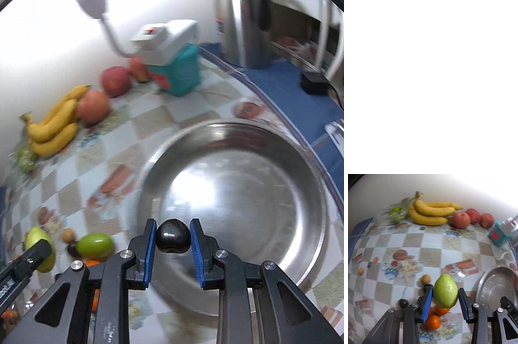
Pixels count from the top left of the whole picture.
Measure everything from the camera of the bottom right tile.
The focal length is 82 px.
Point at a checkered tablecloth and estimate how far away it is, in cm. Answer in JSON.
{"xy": [429, 254], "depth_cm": 24.4}
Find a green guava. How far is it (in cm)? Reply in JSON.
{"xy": [445, 293], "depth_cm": 10.2}
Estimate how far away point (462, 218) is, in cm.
25.9
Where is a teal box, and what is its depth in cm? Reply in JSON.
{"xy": [497, 235], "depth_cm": 26.5}
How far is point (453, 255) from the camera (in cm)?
25.2
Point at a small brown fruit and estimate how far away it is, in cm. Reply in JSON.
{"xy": [426, 279], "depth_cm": 19.6}
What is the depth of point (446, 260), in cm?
24.3
